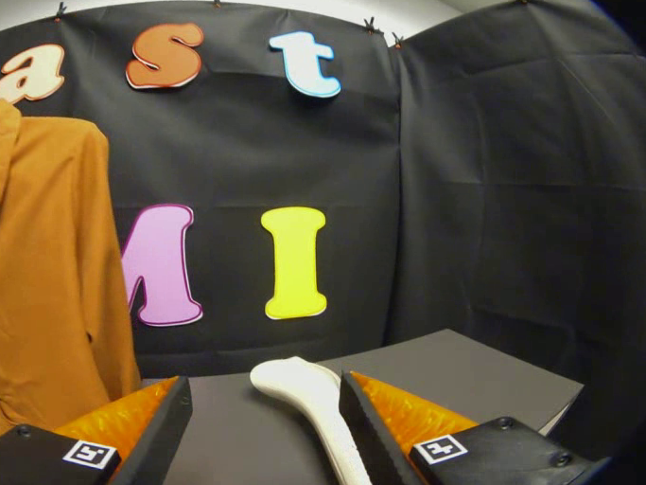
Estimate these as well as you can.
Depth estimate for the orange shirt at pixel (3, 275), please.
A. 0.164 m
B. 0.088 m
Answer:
A. 0.164 m
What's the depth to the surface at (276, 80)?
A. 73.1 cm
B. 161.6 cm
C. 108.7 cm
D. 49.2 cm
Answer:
A. 73.1 cm
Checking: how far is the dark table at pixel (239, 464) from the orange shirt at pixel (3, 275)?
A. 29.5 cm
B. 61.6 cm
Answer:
A. 29.5 cm
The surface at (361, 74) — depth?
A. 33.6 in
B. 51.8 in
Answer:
A. 33.6 in
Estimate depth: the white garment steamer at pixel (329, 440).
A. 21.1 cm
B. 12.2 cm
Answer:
A. 21.1 cm
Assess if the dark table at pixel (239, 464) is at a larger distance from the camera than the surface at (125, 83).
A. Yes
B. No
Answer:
B. No
